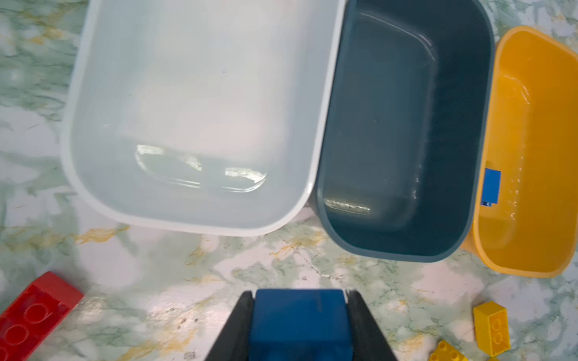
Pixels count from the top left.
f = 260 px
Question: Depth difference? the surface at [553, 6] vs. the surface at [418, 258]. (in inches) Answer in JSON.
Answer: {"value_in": 4.9}

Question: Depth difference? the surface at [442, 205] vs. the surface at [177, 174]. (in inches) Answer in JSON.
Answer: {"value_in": 1.5}

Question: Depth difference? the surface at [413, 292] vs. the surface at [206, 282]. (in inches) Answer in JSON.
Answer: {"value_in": 2.5}

